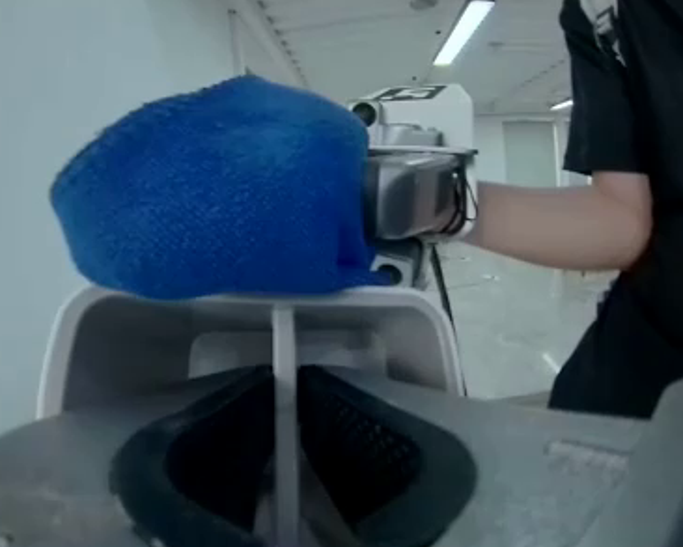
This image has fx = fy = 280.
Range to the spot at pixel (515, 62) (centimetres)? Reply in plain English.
The spot at pixel (515, 62) has a depth from the camera of 266.5 centimetres.

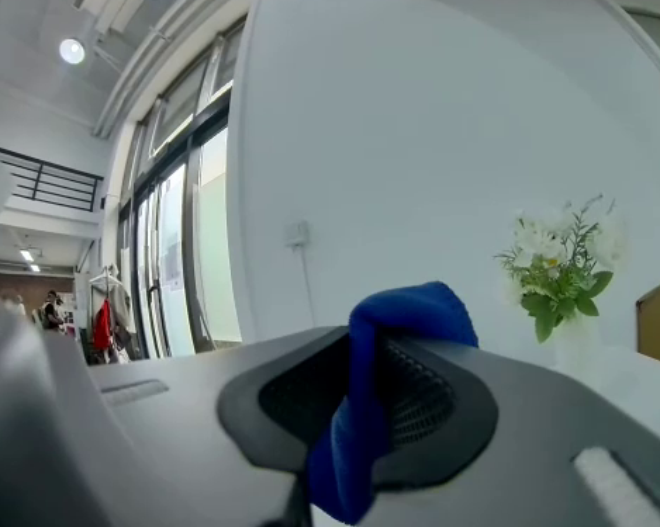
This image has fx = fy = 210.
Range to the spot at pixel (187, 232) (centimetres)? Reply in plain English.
The spot at pixel (187, 232) has a depth from the camera of 159.0 centimetres.

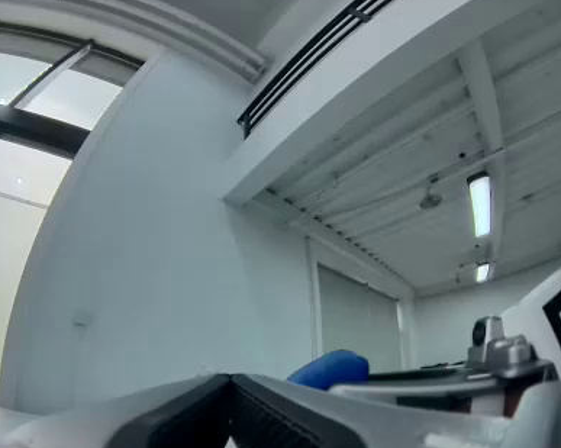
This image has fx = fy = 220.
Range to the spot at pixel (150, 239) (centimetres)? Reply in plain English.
The spot at pixel (150, 239) has a depth from the camera of 118.4 centimetres.

